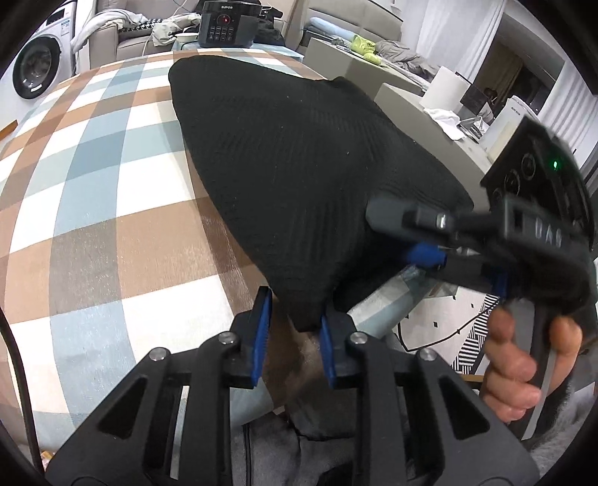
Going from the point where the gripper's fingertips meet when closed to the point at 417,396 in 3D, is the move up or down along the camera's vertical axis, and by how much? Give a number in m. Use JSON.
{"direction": "down", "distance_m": 0.018}

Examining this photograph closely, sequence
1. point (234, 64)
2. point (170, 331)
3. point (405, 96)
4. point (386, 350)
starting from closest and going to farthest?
point (386, 350) < point (170, 331) < point (234, 64) < point (405, 96)

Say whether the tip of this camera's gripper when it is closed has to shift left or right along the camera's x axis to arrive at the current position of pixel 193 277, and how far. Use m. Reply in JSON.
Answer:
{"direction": "left", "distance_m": 0.063}

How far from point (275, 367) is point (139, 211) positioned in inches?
5.78

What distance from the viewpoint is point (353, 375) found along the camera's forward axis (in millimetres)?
66

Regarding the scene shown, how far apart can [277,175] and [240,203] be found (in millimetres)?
37

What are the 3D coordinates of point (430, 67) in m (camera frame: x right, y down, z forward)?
(1.477, -1.802, 1.644)

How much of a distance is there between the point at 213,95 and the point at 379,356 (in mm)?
259

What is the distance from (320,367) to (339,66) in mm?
941

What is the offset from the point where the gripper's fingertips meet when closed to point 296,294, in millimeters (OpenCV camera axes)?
(2, -3, -7)

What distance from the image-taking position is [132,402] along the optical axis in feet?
0.149

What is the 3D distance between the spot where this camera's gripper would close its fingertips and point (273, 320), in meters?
0.021

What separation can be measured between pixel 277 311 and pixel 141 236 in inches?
4.26

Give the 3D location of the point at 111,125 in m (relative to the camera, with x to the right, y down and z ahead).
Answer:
(-0.223, -0.136, 0.195)

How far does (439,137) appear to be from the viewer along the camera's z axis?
35.8cm

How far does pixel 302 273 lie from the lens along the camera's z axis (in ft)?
0.416

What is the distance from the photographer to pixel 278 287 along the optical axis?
126 millimetres

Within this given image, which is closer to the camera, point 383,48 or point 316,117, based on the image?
point 316,117

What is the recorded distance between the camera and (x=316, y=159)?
18.5cm

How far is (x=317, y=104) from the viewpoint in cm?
24.6

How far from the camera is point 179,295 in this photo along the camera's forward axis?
12.6cm

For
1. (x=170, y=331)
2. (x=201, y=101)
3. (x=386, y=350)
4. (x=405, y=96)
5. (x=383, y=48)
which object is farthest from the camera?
(x=383, y=48)

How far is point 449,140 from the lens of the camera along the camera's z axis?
34.3 cm

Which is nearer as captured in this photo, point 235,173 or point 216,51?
point 235,173

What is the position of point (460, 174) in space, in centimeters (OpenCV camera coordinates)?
(32.0, -11.8, 34.4)

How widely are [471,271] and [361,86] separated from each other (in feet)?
2.859
